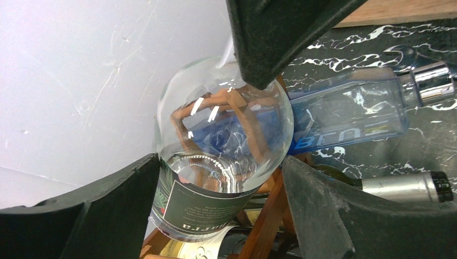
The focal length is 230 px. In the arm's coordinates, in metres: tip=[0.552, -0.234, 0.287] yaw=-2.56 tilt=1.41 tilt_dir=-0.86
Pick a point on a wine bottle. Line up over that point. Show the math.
Wine bottle: at (422, 186)
Going straight down, the gripper lands at: (220, 159)
Error right in the picture ≈ 0.101 m
Error up in the picture ≈ 0.001 m
Picture right, in the arm's axes = (cos(yaw), sin(yaw)) = (cos(-2.56), sin(-2.56)) = (-0.836, -0.549)
Picture up, in the arm's axes = (-sin(yaw), cos(yaw)) = (0.549, -0.836)
Move = error right × picture right + error up × picture up = 0.101 × (-0.836, -0.549) + 0.001 × (0.549, -0.836) = (-0.084, -0.056) m
Goal = tip + move = (0.552, -0.234) + (-0.084, -0.056) = (0.468, -0.290) m
Length of the move = √((-0.084)² + (-0.056)²) = 0.101 m
Lined up before the move (within 0.02 m)? 0.101 ≥ 0.02, so no
